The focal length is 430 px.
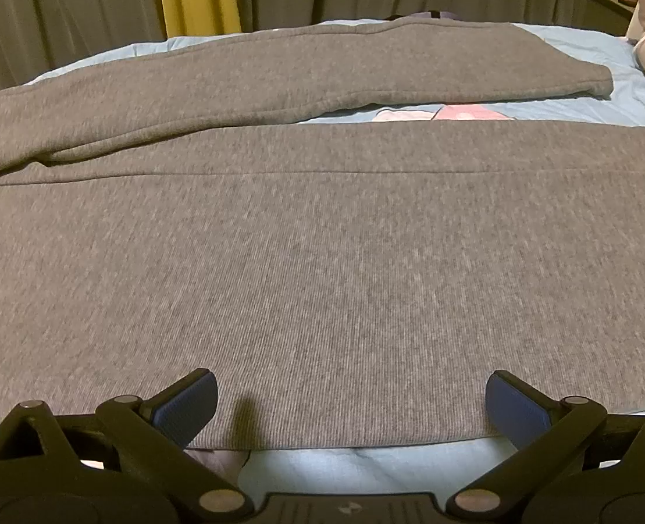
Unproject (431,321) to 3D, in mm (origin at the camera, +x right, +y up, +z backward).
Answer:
(55, -30, -217)

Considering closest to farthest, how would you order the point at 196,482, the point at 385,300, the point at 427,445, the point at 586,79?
the point at 196,482
the point at 427,445
the point at 385,300
the point at 586,79

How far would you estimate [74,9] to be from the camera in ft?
3.194

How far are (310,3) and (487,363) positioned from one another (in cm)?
120.9

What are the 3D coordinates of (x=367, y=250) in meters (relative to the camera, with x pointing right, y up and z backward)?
(0.026, 0.006, -0.250)

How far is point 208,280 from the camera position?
24.2cm

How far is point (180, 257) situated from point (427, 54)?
13.84 inches

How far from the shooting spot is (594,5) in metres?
0.950

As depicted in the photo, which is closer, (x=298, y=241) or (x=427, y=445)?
(x=427, y=445)

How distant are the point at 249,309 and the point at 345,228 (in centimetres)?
7.7

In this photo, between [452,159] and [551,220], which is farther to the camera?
[452,159]

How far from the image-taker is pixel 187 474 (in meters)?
0.065

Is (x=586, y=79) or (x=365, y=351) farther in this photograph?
(x=586, y=79)

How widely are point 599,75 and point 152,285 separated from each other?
483 millimetres

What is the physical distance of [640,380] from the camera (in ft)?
0.587

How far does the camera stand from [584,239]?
0.241 m

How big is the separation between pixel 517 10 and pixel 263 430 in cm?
140.1

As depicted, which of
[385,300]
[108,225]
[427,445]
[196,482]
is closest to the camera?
[196,482]

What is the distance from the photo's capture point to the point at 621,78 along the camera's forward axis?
410 millimetres

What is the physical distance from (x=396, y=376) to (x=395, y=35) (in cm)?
43.3

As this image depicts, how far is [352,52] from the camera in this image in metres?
0.434

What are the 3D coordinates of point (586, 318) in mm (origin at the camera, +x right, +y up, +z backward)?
(145, -31, -206)

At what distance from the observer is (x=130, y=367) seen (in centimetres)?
20.6
